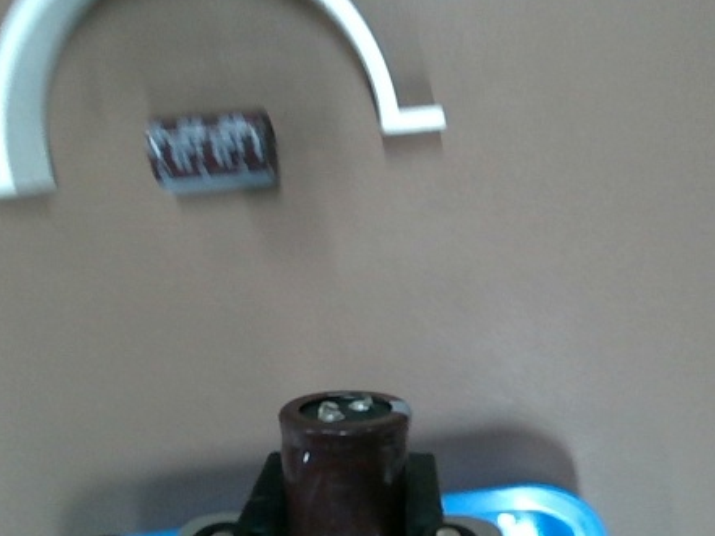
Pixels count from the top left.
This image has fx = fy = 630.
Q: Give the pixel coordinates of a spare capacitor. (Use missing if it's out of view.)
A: (209, 151)
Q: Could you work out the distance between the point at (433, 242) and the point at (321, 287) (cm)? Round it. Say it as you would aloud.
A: Six centimetres
